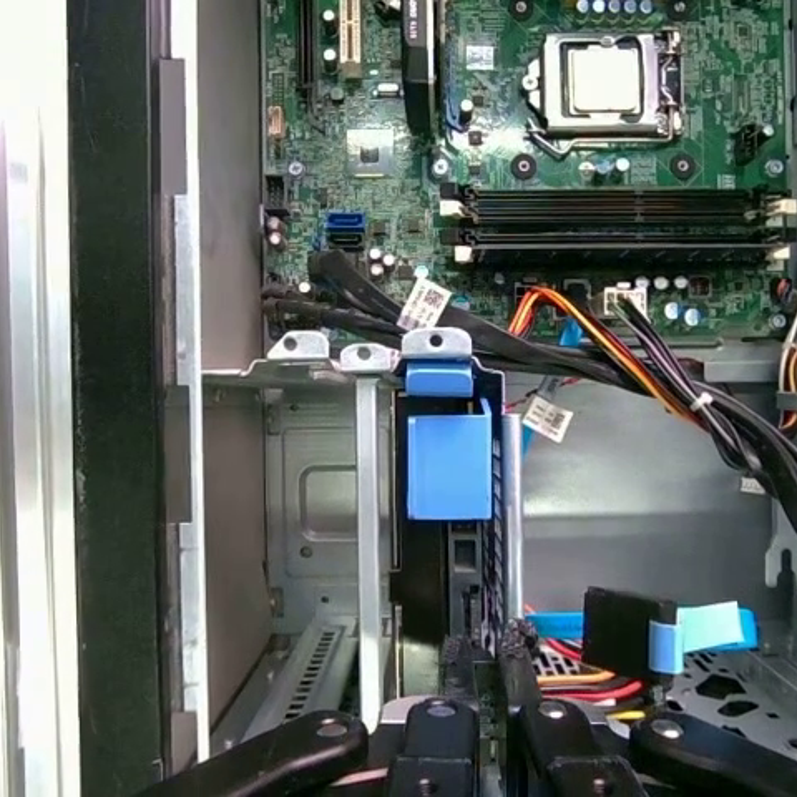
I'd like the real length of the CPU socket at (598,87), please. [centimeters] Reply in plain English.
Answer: End to end, the CPU socket at (598,87) spans about 7.3 cm.
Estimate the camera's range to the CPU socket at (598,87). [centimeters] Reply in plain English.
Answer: From the viewpoint of this photo, the CPU socket at (598,87) is 29.9 cm away.
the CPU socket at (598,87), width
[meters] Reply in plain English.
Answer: The breadth of the CPU socket at (598,87) is about 0.049 m.
